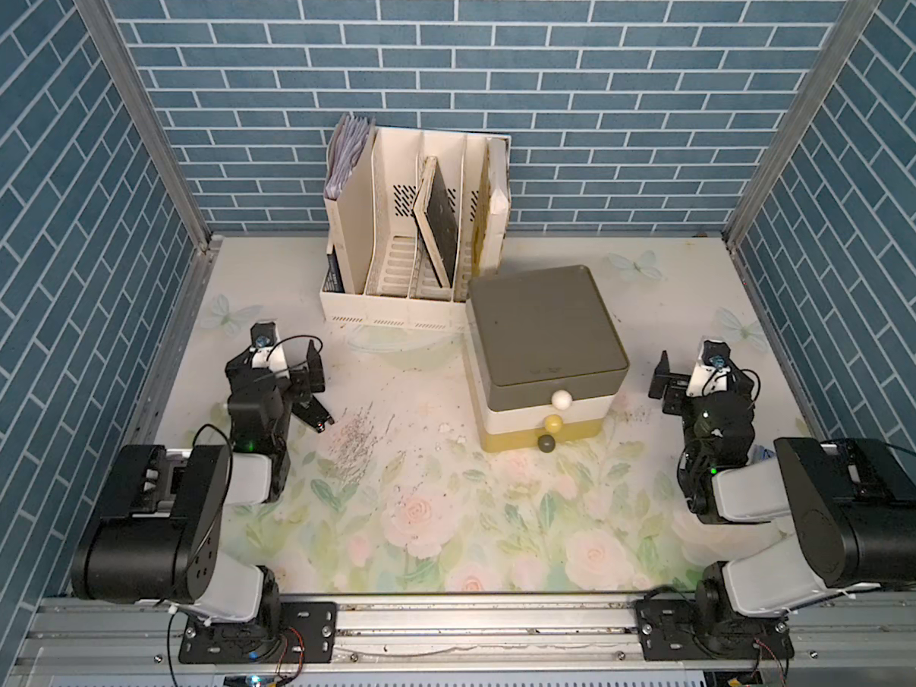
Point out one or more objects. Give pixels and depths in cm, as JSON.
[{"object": "purple paper folder", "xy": [354, 133], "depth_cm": 97.5}]
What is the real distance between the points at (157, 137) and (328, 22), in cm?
40.5
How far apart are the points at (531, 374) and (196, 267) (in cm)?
83.3
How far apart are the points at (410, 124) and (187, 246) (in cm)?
57.6
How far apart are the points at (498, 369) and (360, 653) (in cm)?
41.6
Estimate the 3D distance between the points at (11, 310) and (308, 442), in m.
0.454
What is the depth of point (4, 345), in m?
0.708
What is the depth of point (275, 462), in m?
0.709
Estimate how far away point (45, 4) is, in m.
0.793
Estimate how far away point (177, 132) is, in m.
1.067
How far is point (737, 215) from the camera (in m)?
1.233
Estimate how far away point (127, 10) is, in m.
0.892
